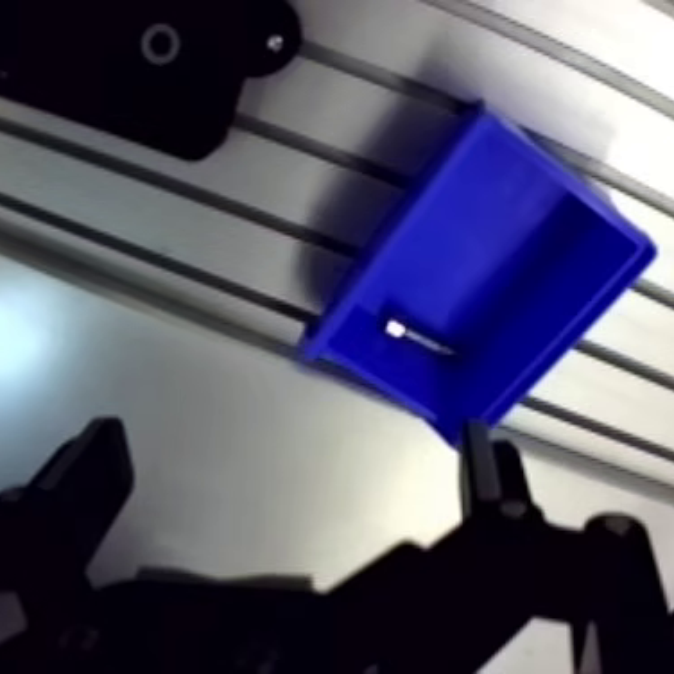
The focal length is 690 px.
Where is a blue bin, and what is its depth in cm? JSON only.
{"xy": [504, 255], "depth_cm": 38.0}
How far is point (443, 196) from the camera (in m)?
0.365
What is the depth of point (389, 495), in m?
0.466
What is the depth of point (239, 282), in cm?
40.2
